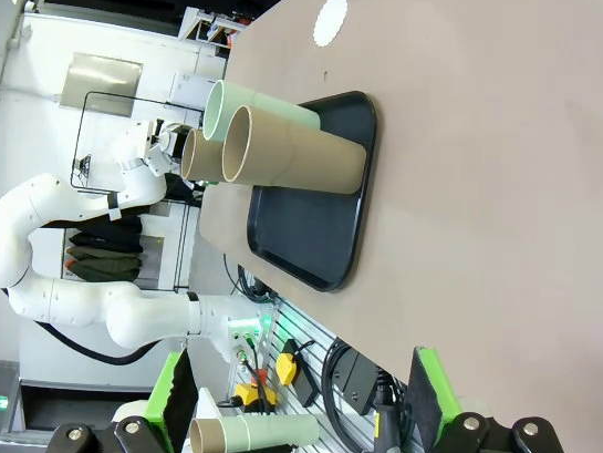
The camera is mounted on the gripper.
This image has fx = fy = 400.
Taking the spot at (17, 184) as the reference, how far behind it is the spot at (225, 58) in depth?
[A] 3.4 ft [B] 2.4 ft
[B]
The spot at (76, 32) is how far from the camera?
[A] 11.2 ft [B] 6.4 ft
[A]
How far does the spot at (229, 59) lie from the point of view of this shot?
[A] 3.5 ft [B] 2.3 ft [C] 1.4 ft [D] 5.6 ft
[A]
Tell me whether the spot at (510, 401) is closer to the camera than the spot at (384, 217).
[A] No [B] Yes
[B]
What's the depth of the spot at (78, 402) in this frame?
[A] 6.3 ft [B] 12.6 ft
[B]
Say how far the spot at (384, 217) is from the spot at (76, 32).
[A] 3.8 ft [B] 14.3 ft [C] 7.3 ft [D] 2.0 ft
[B]
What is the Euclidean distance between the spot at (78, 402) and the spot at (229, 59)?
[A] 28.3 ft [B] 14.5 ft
[B]
